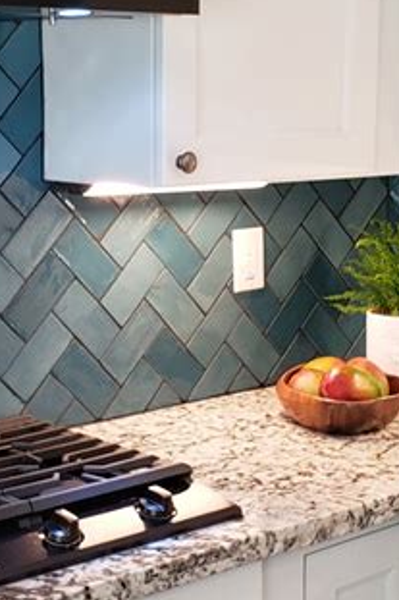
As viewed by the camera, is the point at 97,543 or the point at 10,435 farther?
the point at 10,435

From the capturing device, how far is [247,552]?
69.6 inches

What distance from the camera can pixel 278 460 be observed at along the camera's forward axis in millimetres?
2115

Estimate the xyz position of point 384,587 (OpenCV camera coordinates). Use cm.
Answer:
(28, 43, 205)

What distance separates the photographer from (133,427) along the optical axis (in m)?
2.32

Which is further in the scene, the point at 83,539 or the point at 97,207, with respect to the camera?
the point at 97,207

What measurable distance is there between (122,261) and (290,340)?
0.46 m

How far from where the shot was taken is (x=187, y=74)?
199 cm

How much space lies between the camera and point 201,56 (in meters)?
2.01

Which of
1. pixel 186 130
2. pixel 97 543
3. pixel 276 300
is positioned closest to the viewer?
pixel 97 543

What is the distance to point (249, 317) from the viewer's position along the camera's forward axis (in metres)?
2.56

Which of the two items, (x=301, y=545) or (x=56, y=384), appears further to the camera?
(x=56, y=384)

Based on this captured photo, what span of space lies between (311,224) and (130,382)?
523 mm

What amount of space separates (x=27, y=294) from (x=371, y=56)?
72cm

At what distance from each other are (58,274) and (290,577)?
674mm

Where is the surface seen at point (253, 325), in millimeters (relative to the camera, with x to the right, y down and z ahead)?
(104, 47, 2571)

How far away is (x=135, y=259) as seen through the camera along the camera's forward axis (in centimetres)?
236

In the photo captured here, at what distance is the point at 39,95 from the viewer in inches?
86.8

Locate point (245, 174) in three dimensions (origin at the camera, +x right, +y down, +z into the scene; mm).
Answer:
(73, -198, 2092)

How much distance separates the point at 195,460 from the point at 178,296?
0.42 meters

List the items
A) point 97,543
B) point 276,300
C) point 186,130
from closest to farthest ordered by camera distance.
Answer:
point 97,543 → point 186,130 → point 276,300

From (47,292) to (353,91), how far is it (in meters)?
0.62

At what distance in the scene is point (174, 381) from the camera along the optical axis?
2457 mm
